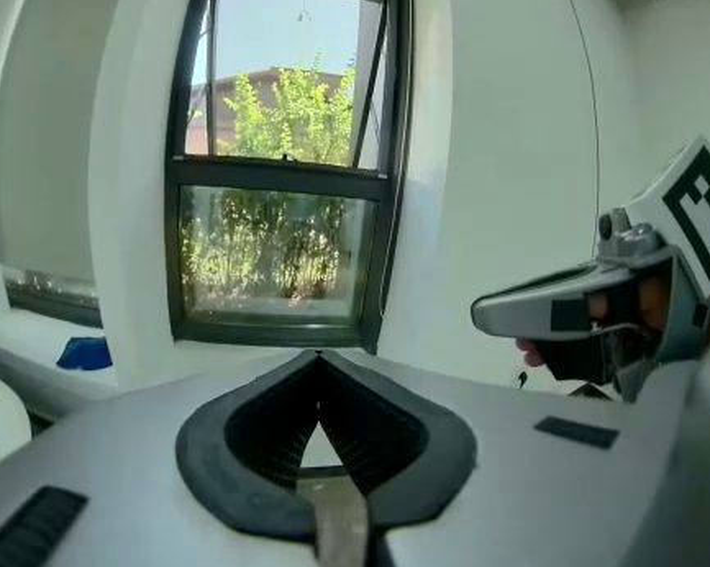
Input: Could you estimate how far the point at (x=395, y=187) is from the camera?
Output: 689 millimetres
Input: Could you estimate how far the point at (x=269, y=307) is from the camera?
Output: 809 millimetres
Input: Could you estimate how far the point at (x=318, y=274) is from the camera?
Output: 808 millimetres
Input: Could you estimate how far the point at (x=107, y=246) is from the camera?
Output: 386 millimetres
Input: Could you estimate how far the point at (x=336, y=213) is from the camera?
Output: 736 millimetres
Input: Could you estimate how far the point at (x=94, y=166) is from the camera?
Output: 306 millimetres
